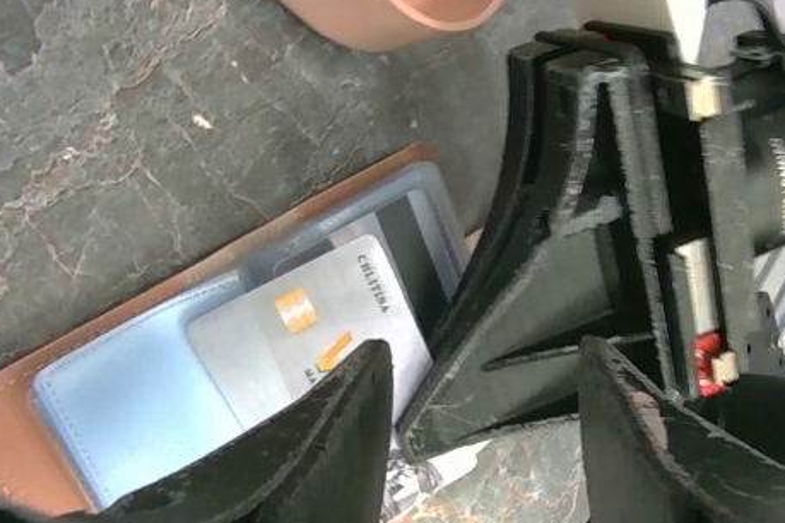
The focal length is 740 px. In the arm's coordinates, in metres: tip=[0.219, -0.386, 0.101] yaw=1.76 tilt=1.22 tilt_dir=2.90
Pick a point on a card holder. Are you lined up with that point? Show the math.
Card holder: at (130, 402)
Going straight down, the gripper lands at: (281, 359)
Gap right in the image ≈ -0.040 m
Gap up in the image ≈ -0.010 m
Image right, in the arm's axes = (cos(yaw), sin(yaw)) = (cos(1.76), sin(1.76)) = (-0.188, 0.982)
Image up, in the arm's axes = (-sin(yaw), cos(yaw)) = (-0.982, -0.188)
Move = gap right × image right + gap up × image up = -0.040 × (-0.188, 0.982) + (-0.010) × (-0.982, -0.188) = (0.017, -0.037) m
Goal = tip + move = (0.219, -0.386) + (0.017, -0.037) = (0.236, -0.423) m
Length of the move = √(0.017² + (-0.037)²) = 0.041 m
Lined up (within 0.02 m)? 0.041 ≥ 0.02, so no
